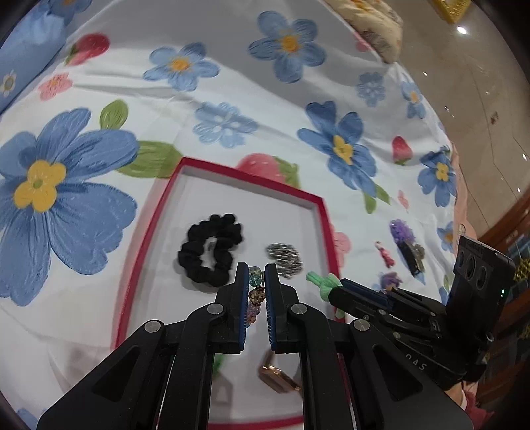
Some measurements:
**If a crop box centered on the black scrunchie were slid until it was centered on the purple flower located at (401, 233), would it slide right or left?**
right

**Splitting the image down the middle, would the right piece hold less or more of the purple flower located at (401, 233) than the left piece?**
more

